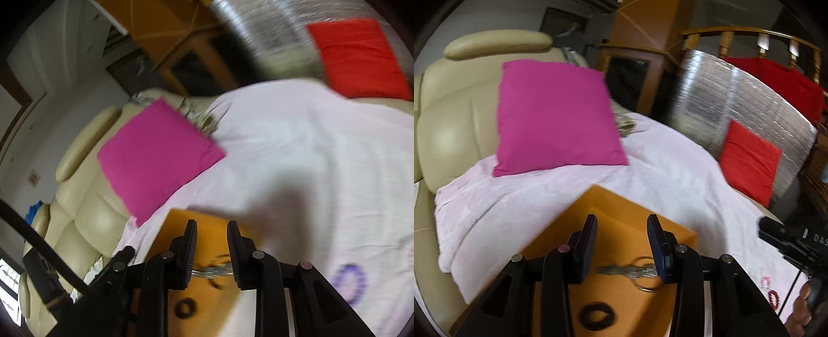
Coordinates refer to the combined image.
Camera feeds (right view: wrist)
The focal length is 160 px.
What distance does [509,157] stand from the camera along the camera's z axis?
302 mm

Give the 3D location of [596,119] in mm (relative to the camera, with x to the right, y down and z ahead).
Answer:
(-69, -164, 425)

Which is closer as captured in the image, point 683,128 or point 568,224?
point 568,224

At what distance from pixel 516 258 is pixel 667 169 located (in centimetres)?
51.8

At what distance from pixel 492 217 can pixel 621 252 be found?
25.1cm

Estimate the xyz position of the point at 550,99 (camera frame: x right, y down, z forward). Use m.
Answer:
(-0.183, -0.205, 0.347)

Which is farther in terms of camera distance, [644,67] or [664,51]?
[644,67]

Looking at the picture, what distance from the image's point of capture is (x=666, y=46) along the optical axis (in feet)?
1.991

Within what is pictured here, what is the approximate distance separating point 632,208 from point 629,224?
0.136 feet

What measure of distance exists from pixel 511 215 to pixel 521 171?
126 millimetres

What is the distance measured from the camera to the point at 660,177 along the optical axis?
0.482 m

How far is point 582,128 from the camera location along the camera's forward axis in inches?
15.62

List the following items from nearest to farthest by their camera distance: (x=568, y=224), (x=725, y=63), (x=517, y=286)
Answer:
(x=517, y=286)
(x=568, y=224)
(x=725, y=63)

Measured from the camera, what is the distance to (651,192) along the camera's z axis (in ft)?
1.277

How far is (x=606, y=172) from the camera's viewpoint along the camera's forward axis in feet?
1.390

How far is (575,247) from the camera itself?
0.081 m

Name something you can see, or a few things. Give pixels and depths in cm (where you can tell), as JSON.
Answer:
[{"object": "black ring", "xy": [597, 315]}, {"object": "orange tray", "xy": [621, 208], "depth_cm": 27.3}, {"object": "silver chain", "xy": [629, 271]}]

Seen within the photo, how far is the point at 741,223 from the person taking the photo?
0.374m
